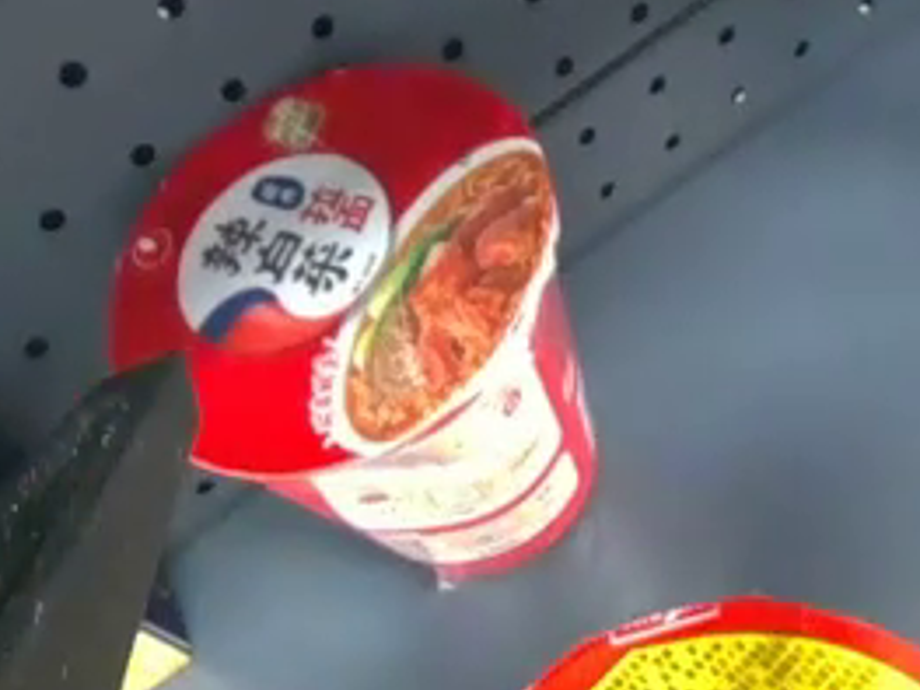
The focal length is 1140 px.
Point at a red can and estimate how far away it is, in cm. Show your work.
Pixel: (334, 267)
Endpoints: (305, 86), (374, 540)
Size in the image = sqrt((374 - 305)**2 + (540 - 86)**2) = 459 px
Real size ~ 10.8 cm
Depth = focal length * real size / size in the image = 1140 * 10.8 / 459 = 26.8 cm
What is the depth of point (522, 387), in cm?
24.0
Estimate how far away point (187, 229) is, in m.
0.26
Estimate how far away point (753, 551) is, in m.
0.30
